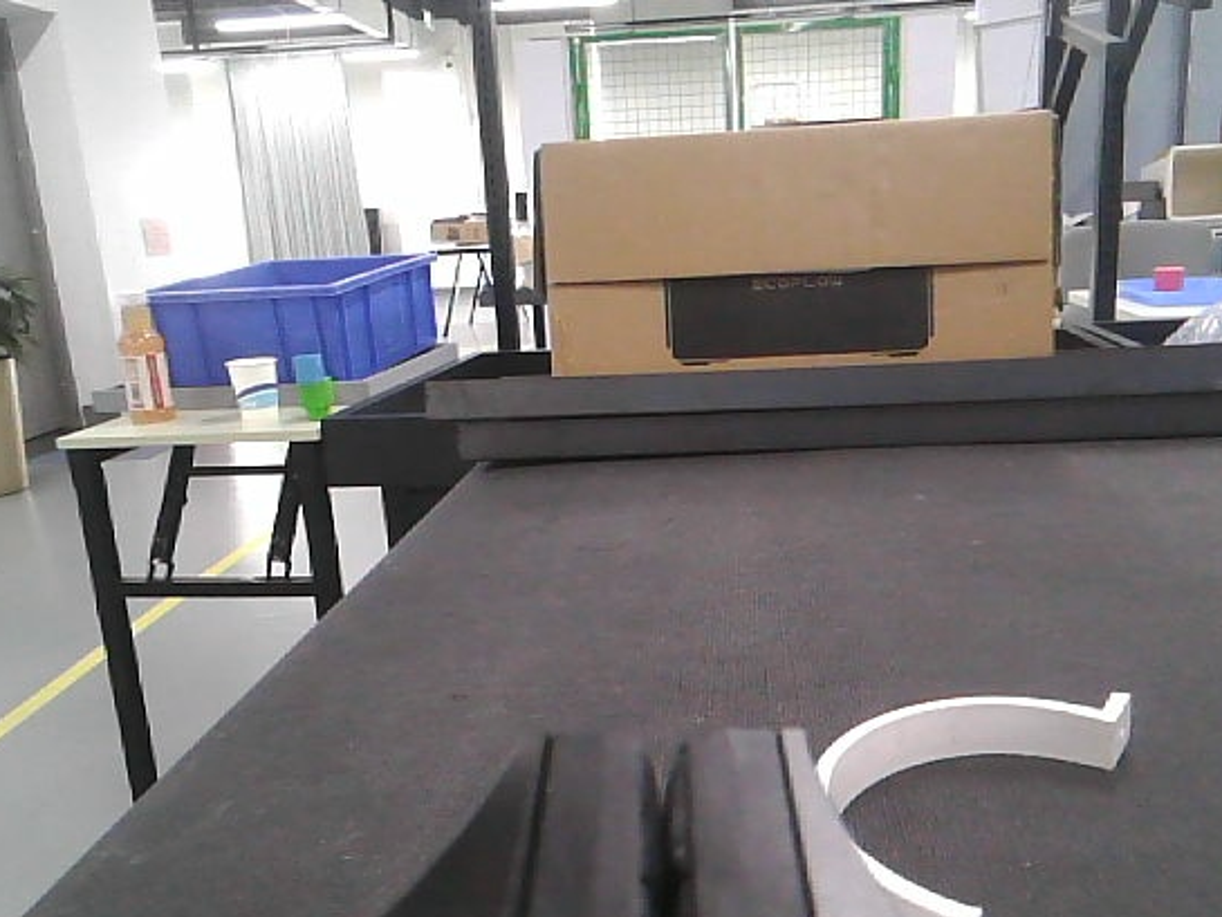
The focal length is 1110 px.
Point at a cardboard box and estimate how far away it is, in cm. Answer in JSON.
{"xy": [839, 245], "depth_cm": 99.2}
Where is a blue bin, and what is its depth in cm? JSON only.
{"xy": [362, 312], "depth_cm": 167.1}
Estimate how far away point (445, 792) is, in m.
0.480
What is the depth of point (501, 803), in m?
0.098
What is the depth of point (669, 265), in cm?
100.8
